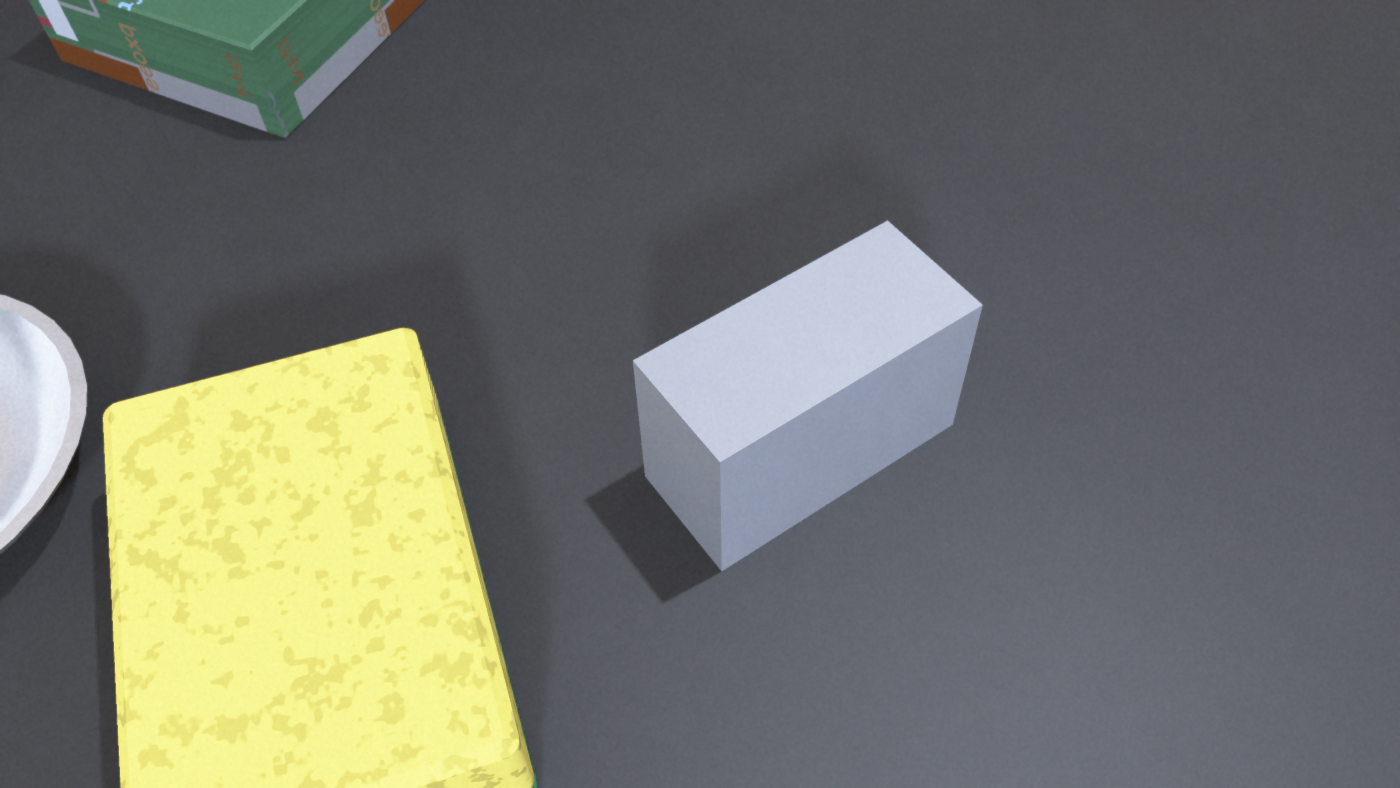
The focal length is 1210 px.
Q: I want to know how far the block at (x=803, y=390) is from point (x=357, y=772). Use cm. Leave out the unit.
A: 9.0
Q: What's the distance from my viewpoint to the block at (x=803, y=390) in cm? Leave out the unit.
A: 20.0
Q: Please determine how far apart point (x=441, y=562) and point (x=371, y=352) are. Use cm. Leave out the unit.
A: 4.7
